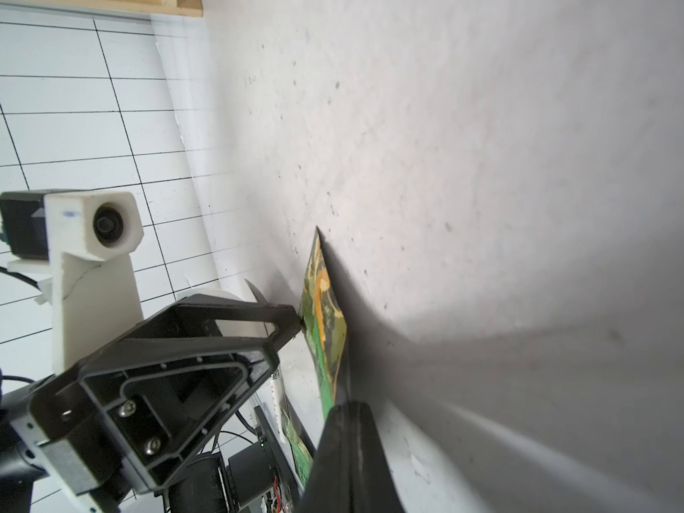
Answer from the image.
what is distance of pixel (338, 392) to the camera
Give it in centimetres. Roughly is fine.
Depth: 12cm.
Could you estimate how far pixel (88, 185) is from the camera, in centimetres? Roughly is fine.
57cm or so.
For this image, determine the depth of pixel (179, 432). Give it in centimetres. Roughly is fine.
14cm or so.
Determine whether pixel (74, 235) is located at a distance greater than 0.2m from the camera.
no
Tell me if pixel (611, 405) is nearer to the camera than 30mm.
no
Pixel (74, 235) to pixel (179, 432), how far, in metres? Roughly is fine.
Somewhere around 0.10m.
